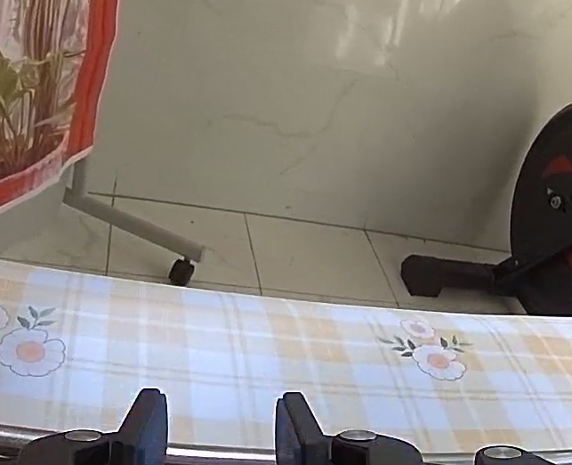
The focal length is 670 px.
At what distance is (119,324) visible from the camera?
1.311 ft

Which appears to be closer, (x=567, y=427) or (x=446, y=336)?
(x=567, y=427)

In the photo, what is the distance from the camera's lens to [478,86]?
1.469 meters

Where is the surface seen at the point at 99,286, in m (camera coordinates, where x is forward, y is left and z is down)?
(0.433, 0.125, 0.036)

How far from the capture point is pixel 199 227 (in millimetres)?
1424

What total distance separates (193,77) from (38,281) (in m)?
0.970

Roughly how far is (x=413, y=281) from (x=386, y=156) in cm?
29.3

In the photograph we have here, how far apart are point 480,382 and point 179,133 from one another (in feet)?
3.445

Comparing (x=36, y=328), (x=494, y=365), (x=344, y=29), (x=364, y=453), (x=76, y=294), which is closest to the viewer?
(x=364, y=453)

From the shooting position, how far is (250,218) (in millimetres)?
1521

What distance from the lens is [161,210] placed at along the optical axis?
141.8 centimetres

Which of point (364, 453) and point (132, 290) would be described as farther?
point (132, 290)

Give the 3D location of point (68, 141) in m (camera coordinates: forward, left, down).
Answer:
(1.094, 0.370, -0.158)

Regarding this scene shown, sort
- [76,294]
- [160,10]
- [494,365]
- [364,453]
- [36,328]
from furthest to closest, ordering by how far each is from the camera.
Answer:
[160,10] > [494,365] > [76,294] > [36,328] > [364,453]

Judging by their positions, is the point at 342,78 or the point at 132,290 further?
the point at 342,78

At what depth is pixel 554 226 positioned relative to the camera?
1312 mm

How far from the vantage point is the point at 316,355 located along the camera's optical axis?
42.5 centimetres

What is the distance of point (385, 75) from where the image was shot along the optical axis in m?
1.415

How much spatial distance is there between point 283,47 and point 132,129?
0.356 meters

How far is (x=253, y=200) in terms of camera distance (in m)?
1.505

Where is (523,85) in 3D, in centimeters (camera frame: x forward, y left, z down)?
(148.9, -56.9, -34.6)

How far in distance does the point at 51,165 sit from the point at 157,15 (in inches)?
15.02

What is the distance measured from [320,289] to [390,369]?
0.946m
